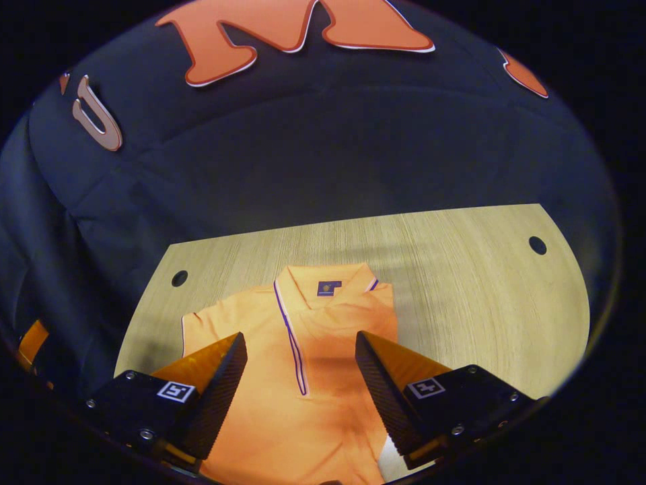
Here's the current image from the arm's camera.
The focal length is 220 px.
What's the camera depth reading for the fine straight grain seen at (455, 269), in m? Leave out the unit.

0.312

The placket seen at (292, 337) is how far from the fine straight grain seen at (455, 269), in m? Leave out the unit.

0.286

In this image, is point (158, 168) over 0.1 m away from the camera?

Yes.

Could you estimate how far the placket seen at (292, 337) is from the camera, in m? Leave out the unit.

0.278

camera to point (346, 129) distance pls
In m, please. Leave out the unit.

0.281

